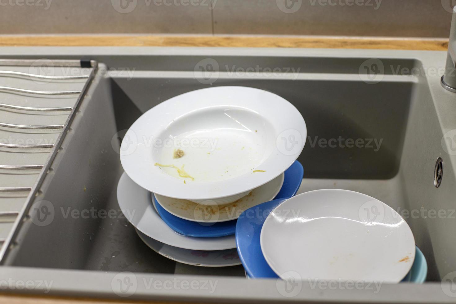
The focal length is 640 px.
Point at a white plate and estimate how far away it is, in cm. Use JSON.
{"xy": [213, 142], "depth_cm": 80.9}
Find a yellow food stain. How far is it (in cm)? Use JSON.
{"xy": [179, 170], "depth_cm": 76.2}
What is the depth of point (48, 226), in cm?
69.8
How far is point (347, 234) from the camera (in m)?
0.699
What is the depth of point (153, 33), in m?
0.949
